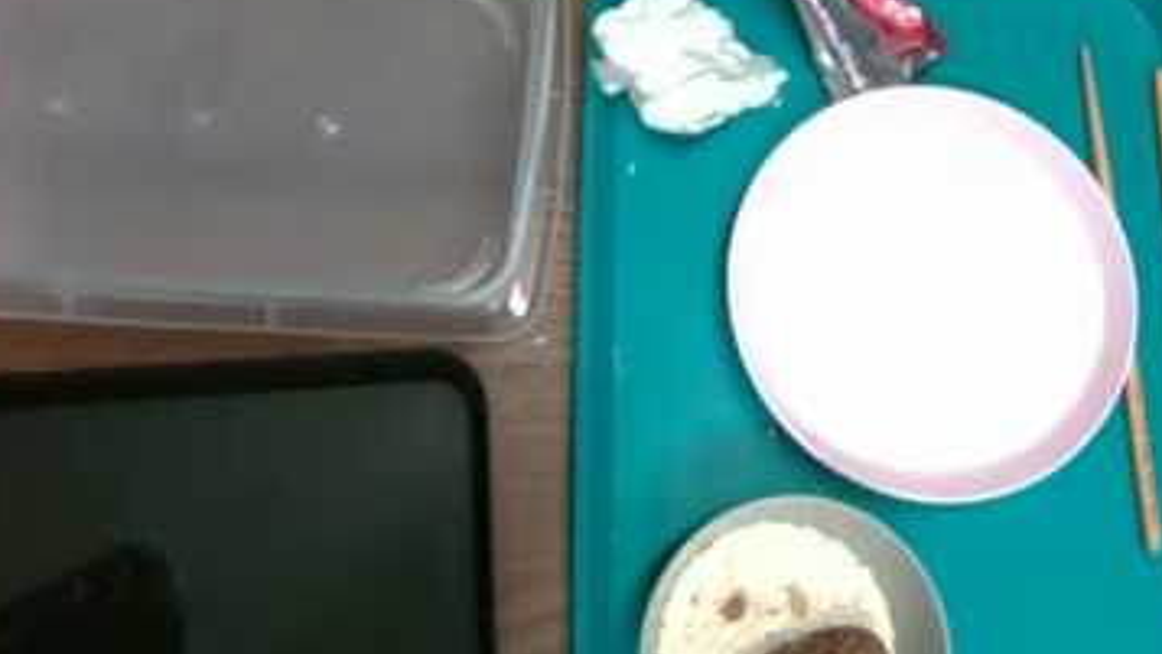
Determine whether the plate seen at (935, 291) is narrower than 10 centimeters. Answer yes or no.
no
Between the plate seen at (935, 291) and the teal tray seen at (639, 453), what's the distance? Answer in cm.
15.3 centimeters
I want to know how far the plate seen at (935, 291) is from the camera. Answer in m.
0.485 meters
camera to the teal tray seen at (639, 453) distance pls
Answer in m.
0.459 meters
